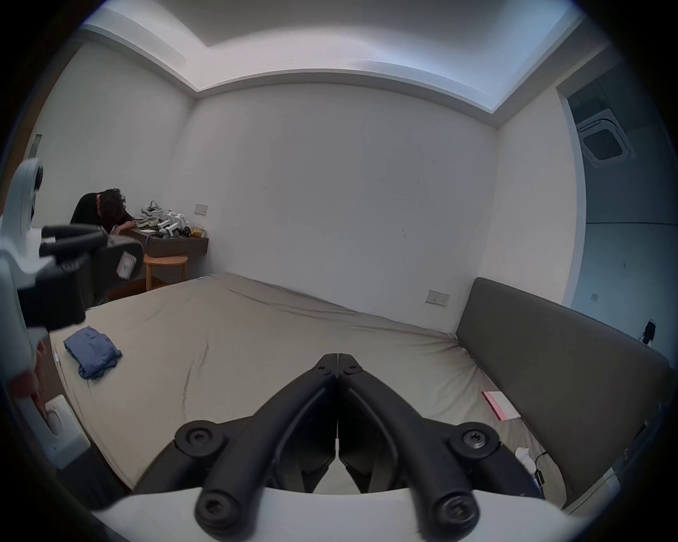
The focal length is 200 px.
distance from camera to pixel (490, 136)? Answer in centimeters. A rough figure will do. 114 centimeters
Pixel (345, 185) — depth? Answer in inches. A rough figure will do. 55 inches
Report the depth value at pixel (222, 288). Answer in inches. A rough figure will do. 48 inches
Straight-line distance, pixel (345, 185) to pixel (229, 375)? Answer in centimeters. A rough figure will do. 135 centimeters
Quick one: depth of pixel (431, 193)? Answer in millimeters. 1309 millimeters
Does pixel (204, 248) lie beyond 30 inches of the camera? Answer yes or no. yes
